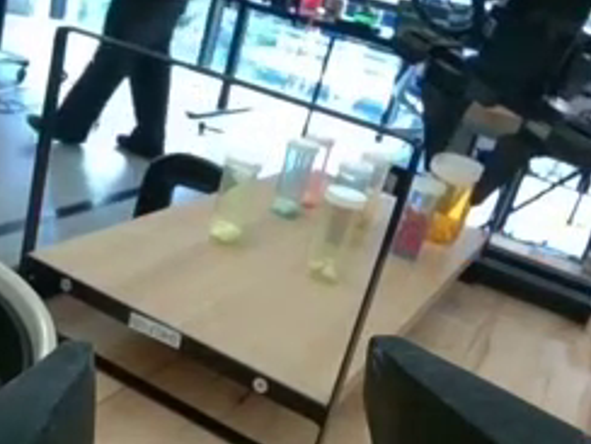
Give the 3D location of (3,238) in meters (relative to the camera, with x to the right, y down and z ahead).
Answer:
(-0.931, 0.054, 2.389)

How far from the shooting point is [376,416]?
104 millimetres

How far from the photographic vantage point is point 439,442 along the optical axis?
0.086 metres

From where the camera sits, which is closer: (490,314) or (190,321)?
(190,321)

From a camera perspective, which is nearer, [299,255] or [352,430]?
[352,430]

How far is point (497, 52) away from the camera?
612 mm

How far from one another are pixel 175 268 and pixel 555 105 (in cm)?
31.4

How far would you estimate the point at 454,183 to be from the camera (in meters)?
0.676

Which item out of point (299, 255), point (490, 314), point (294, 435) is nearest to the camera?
point (294, 435)

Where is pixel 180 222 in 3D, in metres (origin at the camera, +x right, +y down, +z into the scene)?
(-0.083, 0.000, 0.553)

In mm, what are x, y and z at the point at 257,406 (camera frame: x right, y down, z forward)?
(-21, 99, 424)

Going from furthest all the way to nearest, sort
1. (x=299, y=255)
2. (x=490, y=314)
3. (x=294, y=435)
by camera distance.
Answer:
(x=490, y=314)
(x=299, y=255)
(x=294, y=435)

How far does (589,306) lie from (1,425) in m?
0.751

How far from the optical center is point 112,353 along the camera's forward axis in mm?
437

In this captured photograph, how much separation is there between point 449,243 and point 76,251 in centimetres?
35.1

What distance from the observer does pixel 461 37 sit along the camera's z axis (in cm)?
63.7

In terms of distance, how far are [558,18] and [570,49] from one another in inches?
1.01

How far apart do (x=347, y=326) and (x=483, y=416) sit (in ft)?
1.271

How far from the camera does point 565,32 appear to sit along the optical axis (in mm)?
590

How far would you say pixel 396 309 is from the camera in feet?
1.787

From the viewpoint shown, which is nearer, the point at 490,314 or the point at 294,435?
the point at 294,435

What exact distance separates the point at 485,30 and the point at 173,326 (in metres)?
0.351

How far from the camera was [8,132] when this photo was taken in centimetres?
336.8
